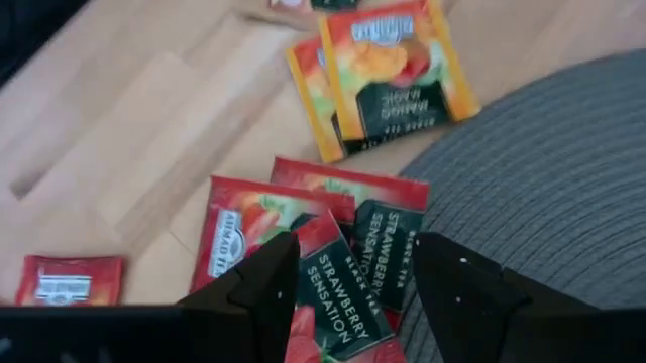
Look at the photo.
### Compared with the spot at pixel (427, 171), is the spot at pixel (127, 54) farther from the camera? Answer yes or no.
yes

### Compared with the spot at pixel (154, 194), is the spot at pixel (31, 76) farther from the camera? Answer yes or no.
yes

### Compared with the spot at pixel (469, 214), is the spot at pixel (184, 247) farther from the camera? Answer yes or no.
yes

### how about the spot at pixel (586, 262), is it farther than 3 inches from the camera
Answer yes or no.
yes

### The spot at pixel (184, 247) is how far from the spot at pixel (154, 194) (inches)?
1.5

